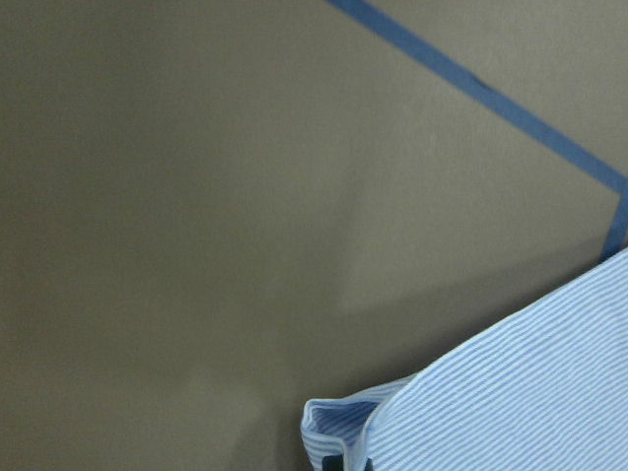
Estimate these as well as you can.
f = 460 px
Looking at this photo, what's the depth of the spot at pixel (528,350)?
21.3 cm
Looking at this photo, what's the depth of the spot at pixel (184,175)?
18.8 cm
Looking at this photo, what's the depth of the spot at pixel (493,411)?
20.6 cm
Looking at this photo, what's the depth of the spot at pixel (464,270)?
21.6 cm
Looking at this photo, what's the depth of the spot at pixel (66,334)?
17.4 cm
